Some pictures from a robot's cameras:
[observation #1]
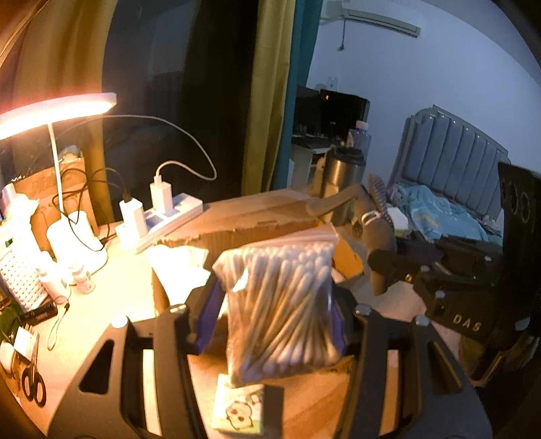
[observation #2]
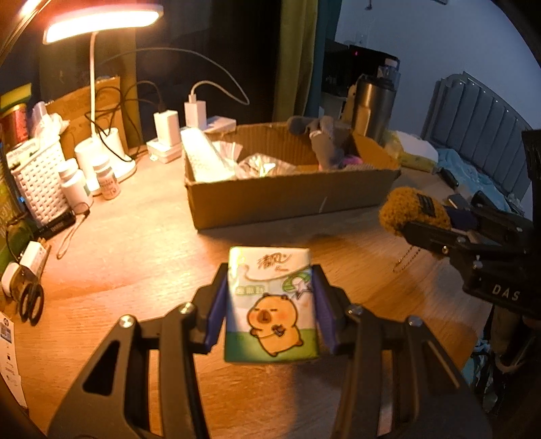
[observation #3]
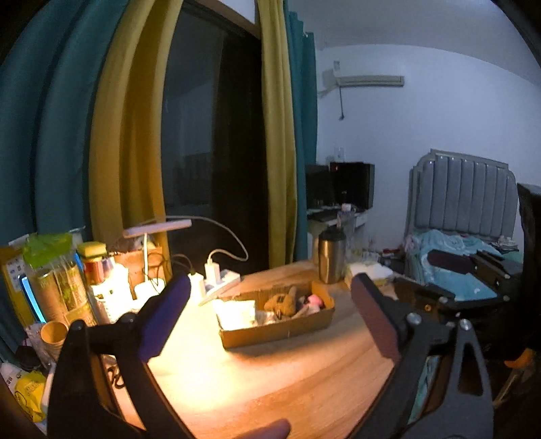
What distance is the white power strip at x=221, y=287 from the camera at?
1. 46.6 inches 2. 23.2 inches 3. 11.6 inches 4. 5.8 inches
2

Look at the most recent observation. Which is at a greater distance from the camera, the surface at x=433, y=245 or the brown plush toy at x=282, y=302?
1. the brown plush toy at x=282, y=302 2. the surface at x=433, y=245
2

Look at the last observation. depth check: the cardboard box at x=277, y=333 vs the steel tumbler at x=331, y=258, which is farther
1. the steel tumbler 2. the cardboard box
1

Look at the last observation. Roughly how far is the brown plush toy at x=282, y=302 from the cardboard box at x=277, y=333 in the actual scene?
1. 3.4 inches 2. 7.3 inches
1

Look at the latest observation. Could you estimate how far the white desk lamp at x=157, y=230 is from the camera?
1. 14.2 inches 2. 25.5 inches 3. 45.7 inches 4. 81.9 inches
1

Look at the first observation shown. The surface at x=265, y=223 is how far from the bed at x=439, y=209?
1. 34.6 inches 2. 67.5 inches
2

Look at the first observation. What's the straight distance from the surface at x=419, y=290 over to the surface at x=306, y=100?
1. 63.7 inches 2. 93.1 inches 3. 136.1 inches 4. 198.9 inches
1

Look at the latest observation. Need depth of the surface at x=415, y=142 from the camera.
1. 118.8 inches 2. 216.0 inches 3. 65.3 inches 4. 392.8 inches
3

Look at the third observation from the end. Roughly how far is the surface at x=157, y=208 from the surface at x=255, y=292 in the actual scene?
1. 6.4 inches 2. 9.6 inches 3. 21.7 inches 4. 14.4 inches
4

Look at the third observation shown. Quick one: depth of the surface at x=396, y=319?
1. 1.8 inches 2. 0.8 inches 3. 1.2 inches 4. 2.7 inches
4

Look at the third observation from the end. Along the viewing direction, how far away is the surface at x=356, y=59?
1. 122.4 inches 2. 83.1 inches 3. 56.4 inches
3

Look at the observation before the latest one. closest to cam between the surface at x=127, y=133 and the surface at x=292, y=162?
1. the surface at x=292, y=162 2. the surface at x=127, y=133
1

